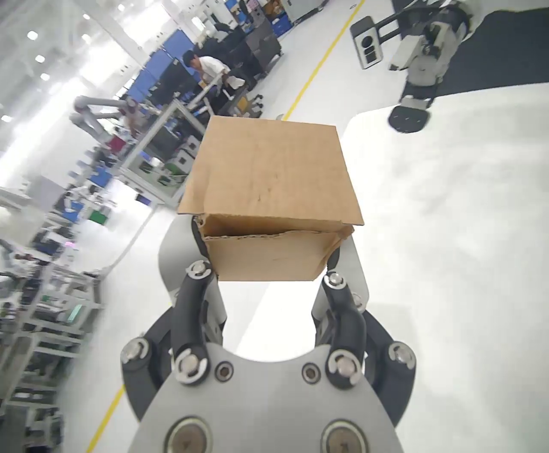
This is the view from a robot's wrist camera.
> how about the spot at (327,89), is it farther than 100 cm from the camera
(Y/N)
Y
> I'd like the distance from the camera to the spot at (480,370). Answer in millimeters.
252
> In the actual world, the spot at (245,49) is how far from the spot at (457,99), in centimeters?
436.4
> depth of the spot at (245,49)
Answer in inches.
141.0
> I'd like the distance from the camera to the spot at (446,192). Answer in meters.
0.400
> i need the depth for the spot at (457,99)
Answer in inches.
18.8
